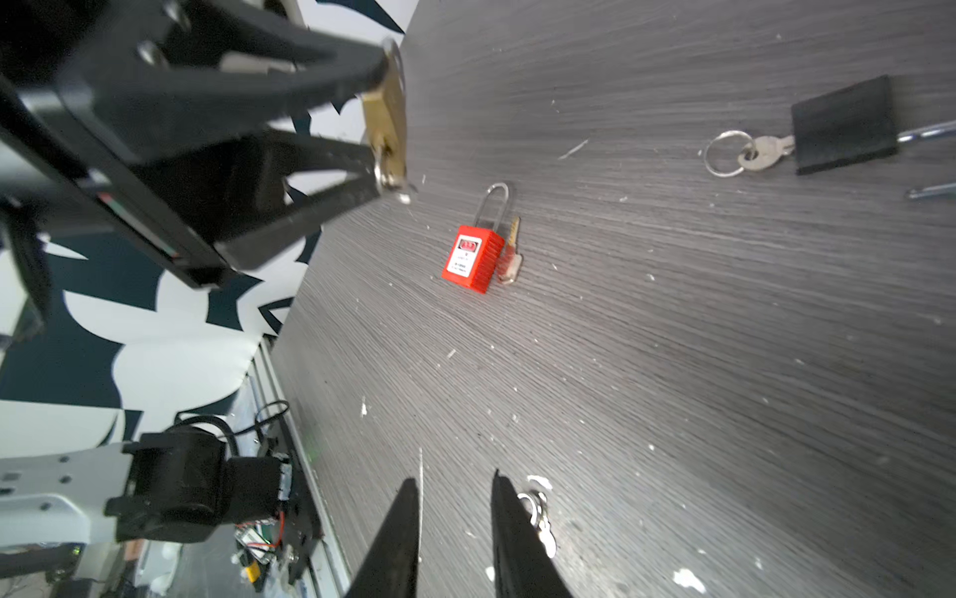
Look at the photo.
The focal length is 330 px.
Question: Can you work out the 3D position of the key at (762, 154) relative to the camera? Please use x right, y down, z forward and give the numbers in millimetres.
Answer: (148, -67, 162)

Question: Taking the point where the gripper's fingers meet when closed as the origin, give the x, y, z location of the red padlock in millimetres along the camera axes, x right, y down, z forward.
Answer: (14, -81, 169)

